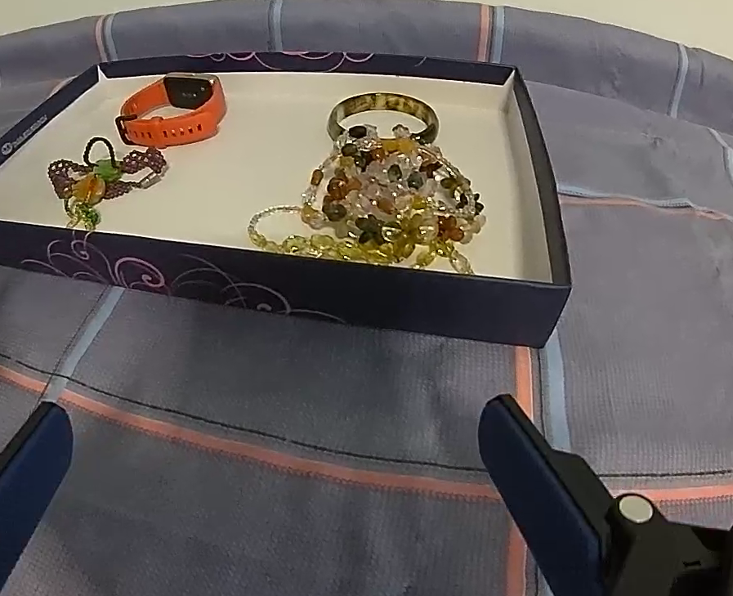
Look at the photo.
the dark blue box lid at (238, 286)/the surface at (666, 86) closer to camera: The dark blue box lid at (238, 286)
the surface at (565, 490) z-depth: 0.079 meters
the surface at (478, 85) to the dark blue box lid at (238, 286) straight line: 0.202 meters
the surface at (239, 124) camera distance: 0.277 meters
